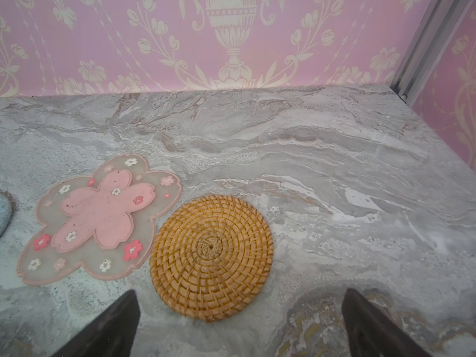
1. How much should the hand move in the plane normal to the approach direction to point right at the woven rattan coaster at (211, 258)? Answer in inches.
left: 0.8; down: 1.9
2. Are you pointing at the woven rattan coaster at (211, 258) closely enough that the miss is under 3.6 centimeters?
Nope.
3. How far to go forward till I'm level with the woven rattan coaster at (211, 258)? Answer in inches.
2.8
